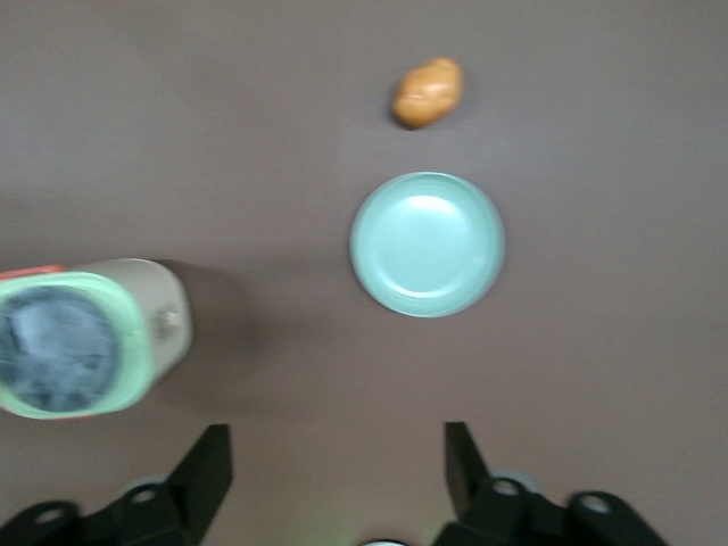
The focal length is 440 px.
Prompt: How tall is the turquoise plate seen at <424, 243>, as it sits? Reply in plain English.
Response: Its top is 2.2 cm up.

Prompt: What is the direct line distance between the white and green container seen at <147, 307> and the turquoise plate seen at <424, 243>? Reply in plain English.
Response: Close to 36.0 cm.

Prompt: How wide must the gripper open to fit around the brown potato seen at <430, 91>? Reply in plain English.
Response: Something like 6.6 cm.

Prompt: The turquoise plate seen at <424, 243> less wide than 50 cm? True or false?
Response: true

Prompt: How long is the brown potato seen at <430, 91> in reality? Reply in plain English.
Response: Roughly 9.4 cm.

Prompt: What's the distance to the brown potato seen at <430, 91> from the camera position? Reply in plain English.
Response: 53.5 cm or so.

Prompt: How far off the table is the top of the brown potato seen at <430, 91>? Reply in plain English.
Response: Its top is 5.4 cm up.

